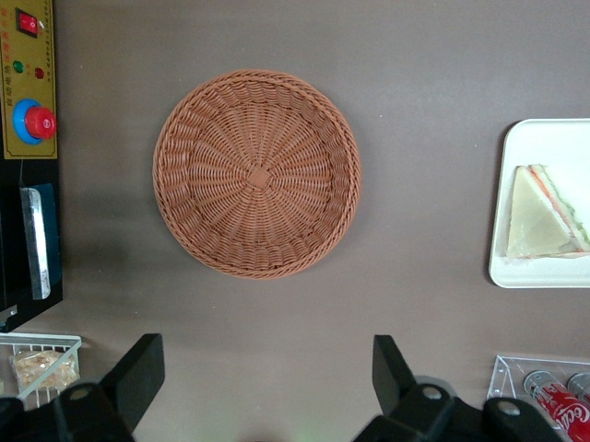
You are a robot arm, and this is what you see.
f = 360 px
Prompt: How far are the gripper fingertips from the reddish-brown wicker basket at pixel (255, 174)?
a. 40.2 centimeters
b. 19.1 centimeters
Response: a

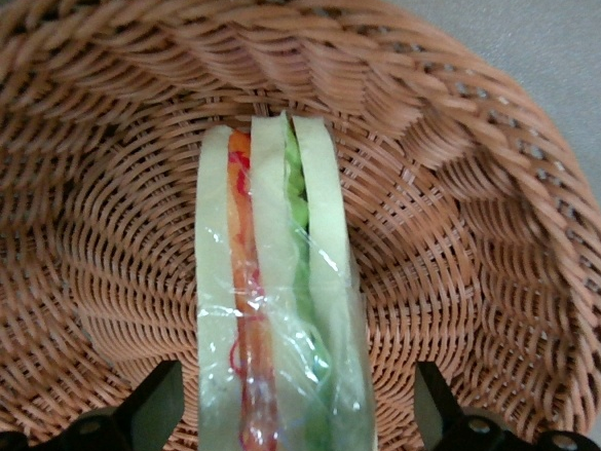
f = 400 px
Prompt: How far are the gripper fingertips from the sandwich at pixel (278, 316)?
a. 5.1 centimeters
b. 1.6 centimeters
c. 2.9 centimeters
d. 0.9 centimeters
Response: a

